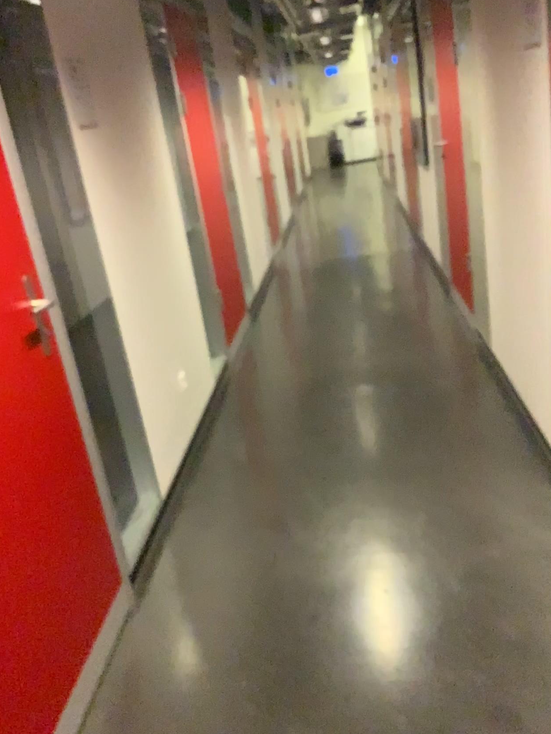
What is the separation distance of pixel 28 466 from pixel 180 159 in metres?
2.56

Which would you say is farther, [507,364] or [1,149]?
[507,364]

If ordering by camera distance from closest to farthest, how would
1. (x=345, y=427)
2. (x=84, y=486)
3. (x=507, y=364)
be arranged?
(x=84, y=486), (x=507, y=364), (x=345, y=427)

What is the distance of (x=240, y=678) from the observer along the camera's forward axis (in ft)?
6.42

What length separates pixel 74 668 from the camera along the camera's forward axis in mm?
1902

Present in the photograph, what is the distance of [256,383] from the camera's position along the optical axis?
4061 millimetres

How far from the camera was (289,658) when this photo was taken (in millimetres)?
1990

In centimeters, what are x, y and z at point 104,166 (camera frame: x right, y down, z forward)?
(-63, -74, 262)

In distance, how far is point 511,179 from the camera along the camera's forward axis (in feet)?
8.80

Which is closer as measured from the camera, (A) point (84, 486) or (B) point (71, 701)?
(B) point (71, 701)

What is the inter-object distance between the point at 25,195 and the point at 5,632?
1111 millimetres

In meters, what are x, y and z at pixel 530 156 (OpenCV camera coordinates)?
(0.84, -0.69, 2.36)

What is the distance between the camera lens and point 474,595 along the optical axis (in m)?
2.12

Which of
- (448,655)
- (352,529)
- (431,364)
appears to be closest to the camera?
(448,655)

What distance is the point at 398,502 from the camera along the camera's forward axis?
8.76ft

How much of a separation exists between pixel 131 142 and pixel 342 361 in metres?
1.83

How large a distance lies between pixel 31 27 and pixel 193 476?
6.07 feet

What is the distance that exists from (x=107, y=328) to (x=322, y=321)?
8.36 feet

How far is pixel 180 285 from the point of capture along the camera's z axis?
11.4 ft

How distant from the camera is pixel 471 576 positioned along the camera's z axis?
221 cm

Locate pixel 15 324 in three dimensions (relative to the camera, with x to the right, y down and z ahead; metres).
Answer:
(-0.66, -0.11, 1.80)

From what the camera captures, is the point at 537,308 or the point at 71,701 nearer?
the point at 71,701

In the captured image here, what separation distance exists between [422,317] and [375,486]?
2166 mm
